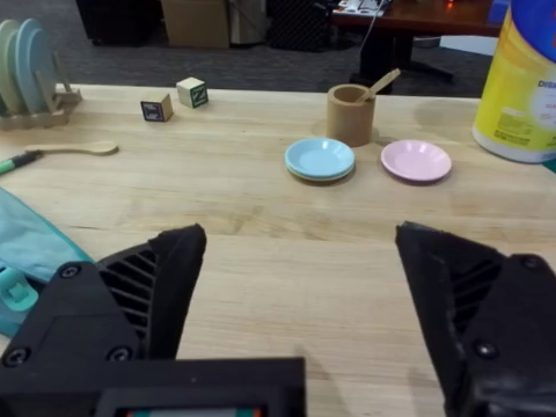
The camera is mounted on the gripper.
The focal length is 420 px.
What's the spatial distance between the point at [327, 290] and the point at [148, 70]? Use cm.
The distance is about 286.7 centimetres.
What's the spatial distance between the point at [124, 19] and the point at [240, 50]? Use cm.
The distance is about 85.9 centimetres.
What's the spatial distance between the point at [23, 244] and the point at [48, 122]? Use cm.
The distance is about 32.4 centimetres.
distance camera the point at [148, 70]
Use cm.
It's 288.2 centimetres away.
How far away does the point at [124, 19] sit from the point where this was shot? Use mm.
I'd estimate 3105 millimetres.
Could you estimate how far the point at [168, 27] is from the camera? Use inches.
About 122.9 inches.
